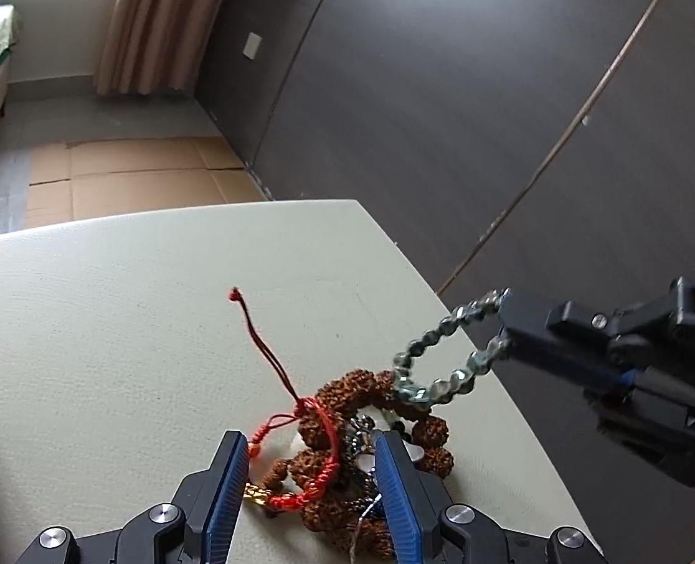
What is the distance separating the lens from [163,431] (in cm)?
13.7

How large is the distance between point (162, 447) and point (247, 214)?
17.4 cm

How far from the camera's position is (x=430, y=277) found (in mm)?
709

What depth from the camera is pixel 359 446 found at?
146 mm

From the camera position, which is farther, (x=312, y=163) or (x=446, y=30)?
(x=312, y=163)

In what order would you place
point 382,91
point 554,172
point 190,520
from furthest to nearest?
point 382,91
point 554,172
point 190,520

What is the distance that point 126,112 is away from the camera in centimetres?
115.9

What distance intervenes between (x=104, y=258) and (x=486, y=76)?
635 millimetres

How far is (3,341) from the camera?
4.83 inches

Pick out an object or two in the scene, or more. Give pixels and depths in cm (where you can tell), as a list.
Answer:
- grey bead bracelet (438, 347)
- counter (107, 307): 16.4 cm

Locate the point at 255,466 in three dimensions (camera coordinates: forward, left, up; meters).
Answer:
(0.145, 0.038, -0.077)

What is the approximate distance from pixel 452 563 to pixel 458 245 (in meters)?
0.634

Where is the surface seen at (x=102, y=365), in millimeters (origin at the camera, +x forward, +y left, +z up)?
(142, 109, -34)

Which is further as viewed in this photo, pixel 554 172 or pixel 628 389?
pixel 554 172

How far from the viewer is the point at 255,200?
106.5 cm

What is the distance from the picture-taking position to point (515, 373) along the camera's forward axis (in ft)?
1.917

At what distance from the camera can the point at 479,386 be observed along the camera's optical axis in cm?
23.9

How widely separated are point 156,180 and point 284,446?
39.57 inches
